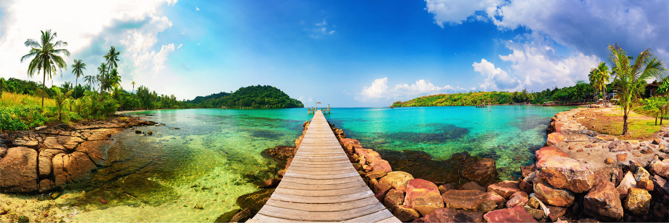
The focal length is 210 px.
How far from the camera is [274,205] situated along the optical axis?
4.10 meters

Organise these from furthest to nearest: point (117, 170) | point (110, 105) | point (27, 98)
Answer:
point (110, 105)
point (27, 98)
point (117, 170)

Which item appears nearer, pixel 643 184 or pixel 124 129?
pixel 643 184

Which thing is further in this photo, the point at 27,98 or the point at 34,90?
the point at 34,90

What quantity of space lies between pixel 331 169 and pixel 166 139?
1416cm

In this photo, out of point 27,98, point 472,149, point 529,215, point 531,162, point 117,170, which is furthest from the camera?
point 27,98

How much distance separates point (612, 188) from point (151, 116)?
53697 mm

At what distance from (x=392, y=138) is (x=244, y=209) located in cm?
1268

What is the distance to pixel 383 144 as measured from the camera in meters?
13.7

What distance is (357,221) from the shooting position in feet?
12.0

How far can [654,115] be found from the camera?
1384 cm

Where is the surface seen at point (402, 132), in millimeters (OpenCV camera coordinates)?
(6195, 1935, 18938)

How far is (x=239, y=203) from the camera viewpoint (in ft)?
18.4

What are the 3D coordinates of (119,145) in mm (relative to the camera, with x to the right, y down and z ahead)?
(-11522, 1845, 11195)

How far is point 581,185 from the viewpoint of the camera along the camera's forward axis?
4.12 meters

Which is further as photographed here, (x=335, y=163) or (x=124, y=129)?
(x=124, y=129)

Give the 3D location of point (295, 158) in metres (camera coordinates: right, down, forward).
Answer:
(-1.36, 1.63, 7.29)

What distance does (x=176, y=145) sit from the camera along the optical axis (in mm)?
12406

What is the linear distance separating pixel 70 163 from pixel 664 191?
14777 millimetres

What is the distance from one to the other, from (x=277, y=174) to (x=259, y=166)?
1746mm

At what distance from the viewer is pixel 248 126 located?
24672 mm

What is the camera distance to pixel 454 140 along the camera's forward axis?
1462cm

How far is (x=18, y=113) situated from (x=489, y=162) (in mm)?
21439
